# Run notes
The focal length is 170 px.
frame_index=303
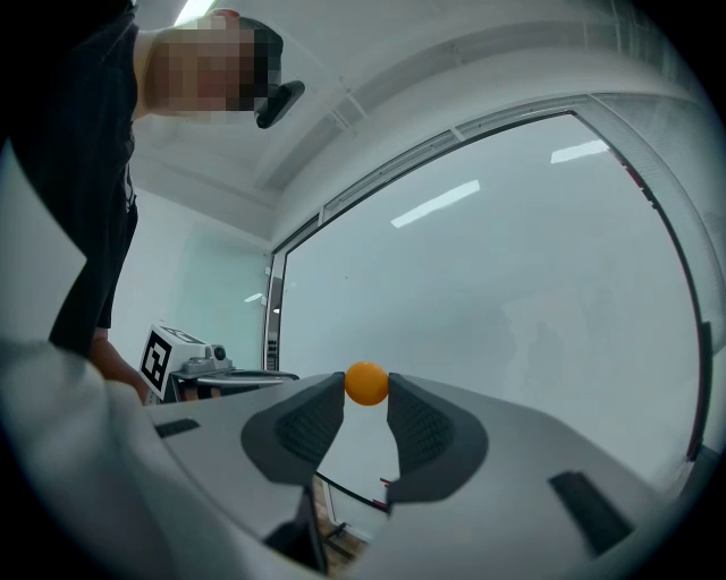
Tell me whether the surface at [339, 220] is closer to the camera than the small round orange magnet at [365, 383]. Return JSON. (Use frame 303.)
{"estimate": false}
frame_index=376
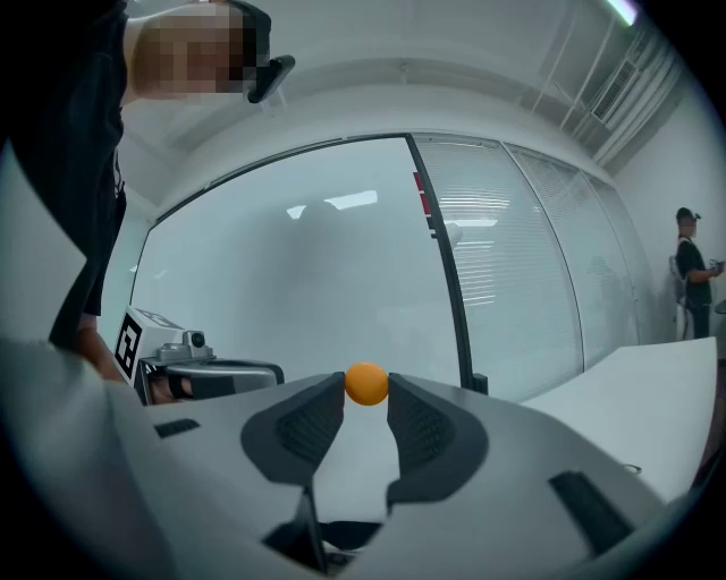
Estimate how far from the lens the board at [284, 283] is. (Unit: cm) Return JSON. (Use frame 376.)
{"estimate_cm": 30.2}
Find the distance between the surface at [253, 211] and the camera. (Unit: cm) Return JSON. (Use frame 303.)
{"estimate_cm": 194.7}
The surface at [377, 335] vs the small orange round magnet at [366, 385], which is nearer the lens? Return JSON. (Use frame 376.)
{"estimate": "small orange round magnet at [366, 385]"}
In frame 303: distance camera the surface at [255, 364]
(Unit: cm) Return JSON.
{"estimate_cm": 149.7}
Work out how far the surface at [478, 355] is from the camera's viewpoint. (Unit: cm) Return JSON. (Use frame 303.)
{"estimate_cm": 25.8}
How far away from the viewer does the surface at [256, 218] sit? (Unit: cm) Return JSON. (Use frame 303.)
{"estimate_cm": 197.8}
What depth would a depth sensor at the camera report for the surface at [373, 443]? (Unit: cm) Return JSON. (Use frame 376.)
{"estimate_cm": 21.7}
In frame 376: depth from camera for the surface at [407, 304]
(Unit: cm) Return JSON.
{"estimate_cm": 26.5}
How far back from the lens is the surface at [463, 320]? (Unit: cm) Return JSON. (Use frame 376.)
{"estimate_cm": 24.1}
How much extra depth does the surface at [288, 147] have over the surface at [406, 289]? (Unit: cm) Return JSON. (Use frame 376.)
{"estimate_cm": 64.5}
